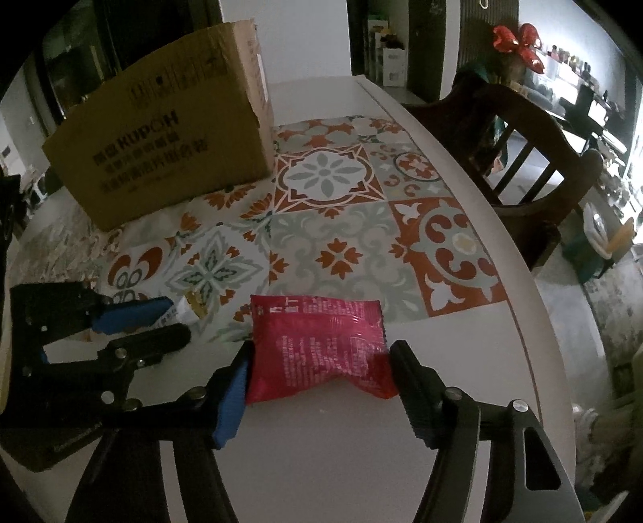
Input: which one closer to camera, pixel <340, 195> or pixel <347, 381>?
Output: pixel <347, 381>
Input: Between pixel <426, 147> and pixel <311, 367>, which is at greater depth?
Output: pixel <426, 147>
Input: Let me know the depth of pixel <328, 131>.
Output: 25.9 cm
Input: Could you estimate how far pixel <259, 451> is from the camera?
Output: 10.0 cm
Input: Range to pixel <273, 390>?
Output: 9.7 cm
